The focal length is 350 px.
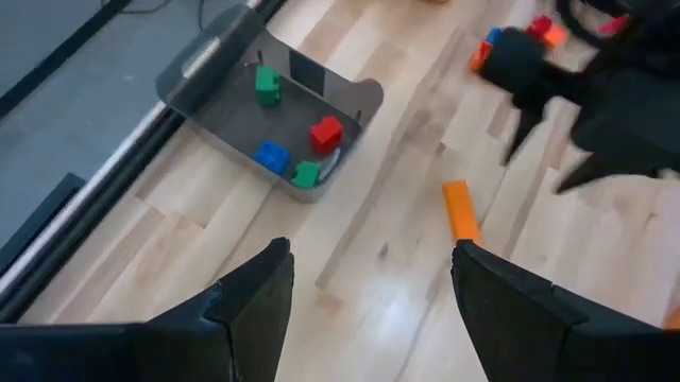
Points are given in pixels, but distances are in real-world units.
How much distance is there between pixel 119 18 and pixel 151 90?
0.40 meters

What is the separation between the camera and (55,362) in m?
0.04

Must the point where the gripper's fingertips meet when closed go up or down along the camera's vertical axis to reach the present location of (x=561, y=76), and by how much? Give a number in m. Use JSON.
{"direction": "up", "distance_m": 0.106}

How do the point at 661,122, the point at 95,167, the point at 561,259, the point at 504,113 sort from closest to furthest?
1. the point at 661,122
2. the point at 561,259
3. the point at 504,113
4. the point at 95,167

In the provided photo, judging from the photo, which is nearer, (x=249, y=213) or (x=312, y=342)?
(x=312, y=342)

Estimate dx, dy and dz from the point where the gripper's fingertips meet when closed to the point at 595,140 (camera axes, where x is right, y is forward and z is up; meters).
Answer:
(0.145, 0.100, 0.052)

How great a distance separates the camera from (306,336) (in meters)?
0.35

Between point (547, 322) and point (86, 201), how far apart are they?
42.1 cm

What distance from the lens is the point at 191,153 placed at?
0.40m

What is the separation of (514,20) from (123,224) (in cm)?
57.2

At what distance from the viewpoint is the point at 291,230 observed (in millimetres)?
378

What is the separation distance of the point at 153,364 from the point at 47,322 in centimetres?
41.2

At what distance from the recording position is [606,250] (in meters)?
0.40

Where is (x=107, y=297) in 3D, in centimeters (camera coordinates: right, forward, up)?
(-23.7, 34.4, -10.4)

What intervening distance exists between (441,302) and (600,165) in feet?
0.64

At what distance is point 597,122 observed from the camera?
202 millimetres

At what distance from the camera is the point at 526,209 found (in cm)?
40.5

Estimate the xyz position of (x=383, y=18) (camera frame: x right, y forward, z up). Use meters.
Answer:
(0.055, 0.473, 0.243)

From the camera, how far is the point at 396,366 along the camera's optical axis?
1.132 ft

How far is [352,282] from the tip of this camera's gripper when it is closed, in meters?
0.27

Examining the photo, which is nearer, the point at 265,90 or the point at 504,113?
the point at 265,90

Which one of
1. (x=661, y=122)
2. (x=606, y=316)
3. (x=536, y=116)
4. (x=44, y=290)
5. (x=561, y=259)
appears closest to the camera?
(x=606, y=316)

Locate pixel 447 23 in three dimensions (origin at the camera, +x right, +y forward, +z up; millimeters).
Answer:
(147, 479, 239)

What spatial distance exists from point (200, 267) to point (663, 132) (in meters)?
0.38

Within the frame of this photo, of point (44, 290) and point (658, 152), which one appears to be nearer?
point (658, 152)

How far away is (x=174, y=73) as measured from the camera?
1.129 feet

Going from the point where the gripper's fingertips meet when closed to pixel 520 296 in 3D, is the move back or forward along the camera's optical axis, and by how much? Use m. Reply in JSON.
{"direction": "back", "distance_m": 0.039}
